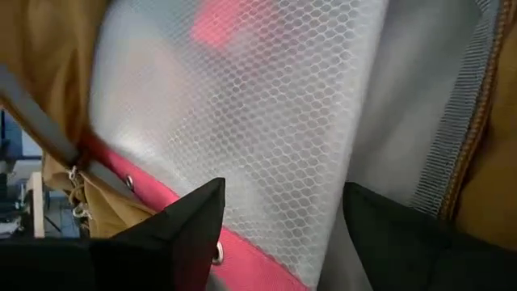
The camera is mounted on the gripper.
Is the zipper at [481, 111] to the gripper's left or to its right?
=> Right
